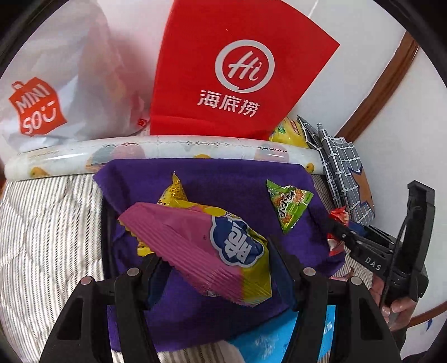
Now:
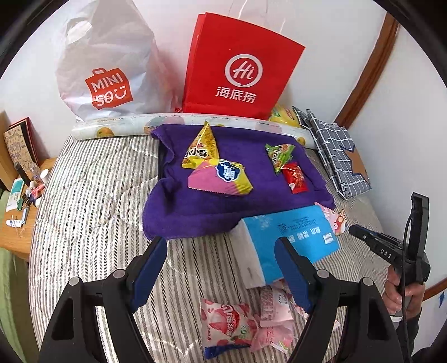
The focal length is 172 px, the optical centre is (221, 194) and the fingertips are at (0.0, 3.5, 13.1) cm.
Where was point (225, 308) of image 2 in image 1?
out of view
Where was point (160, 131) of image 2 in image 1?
[106, 176]
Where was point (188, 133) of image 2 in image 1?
[152, 172]
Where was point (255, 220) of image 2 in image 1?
[255, 347]
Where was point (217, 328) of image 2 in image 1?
out of view
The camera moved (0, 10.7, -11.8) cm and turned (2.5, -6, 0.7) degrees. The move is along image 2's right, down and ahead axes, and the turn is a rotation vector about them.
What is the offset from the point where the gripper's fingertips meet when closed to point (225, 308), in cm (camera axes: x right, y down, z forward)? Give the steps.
Match in image 1: out of view, so can't triangulate
Depth by eye ≈ 16.6 cm
Right of the camera ≈ 0.5 cm
Down from the camera ≈ 13.2 cm
From the fingertips = (right, down, depth) - fingertips = (0.5, 13.2, 16.6) - (0.0, 3.5, 13.1) = (0.5, 9.7, 3.5) cm
If I closed now, would that point be between the fingertips? no
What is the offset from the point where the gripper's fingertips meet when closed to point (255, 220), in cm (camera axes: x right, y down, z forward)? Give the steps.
Match in image 1: (255, 347)
Lens distortion: too large to triangulate
Depth by eye ≈ 21.1 cm
Right of the camera ≈ 4.3 cm
Down from the camera ≈ 3.3 cm
From the fingertips = (right, down, depth) - fingertips = (4.3, 3.3, 21.1) - (0.0, 3.5, 13.1) = (4.3, -0.2, 8.0) cm
If I closed now, would that point be between the fingertips? no
